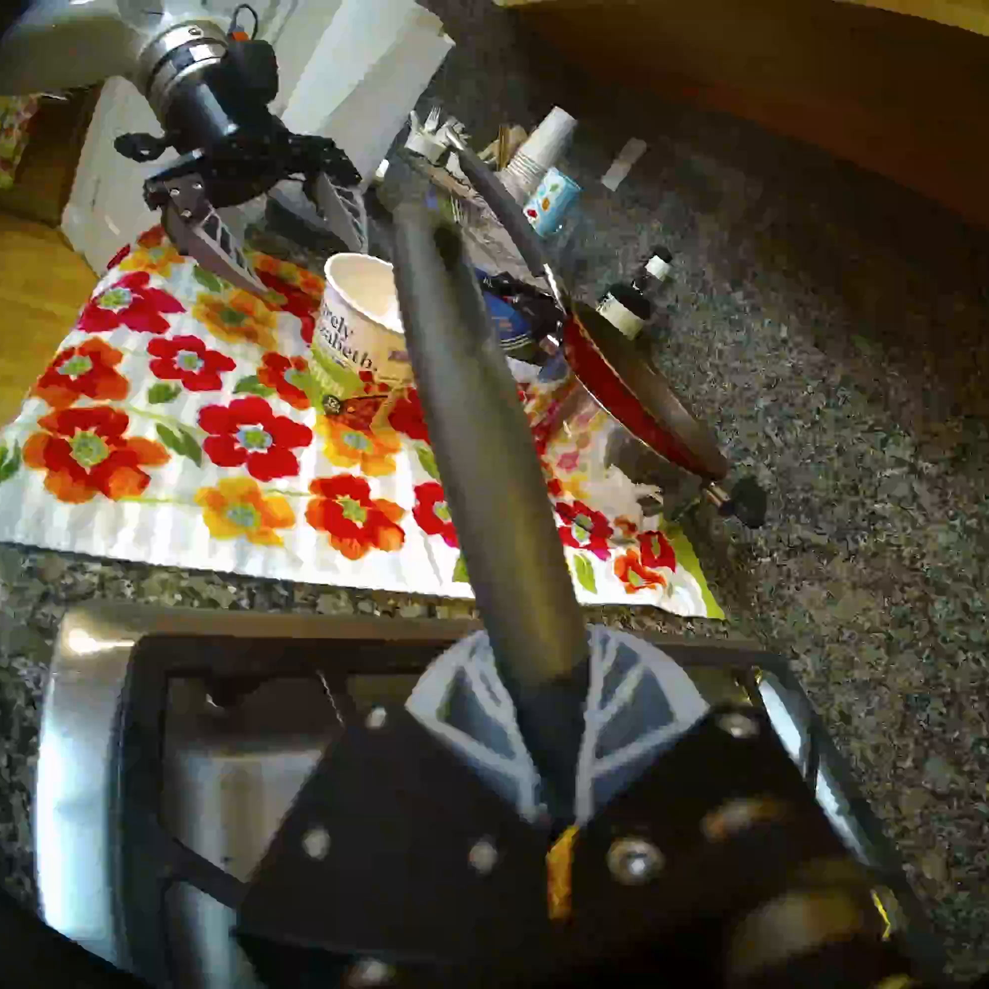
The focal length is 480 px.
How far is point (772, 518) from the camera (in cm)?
53.9
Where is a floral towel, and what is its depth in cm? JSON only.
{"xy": [175, 437], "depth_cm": 24.1}
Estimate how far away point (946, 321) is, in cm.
42.8
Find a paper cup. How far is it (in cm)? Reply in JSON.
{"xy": [357, 327], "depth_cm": 28.6}
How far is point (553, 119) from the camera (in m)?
0.849
